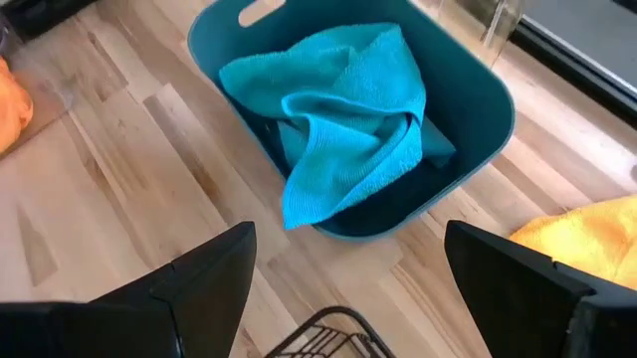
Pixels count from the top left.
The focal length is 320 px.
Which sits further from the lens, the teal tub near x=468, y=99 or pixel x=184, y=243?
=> pixel x=184, y=243
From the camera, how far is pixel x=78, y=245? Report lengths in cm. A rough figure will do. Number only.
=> 37
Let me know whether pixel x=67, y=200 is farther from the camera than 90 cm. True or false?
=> False.
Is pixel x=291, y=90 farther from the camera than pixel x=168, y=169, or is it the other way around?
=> pixel x=168, y=169
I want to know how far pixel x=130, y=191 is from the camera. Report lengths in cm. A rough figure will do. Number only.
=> 39
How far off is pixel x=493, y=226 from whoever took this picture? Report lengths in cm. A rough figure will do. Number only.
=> 33
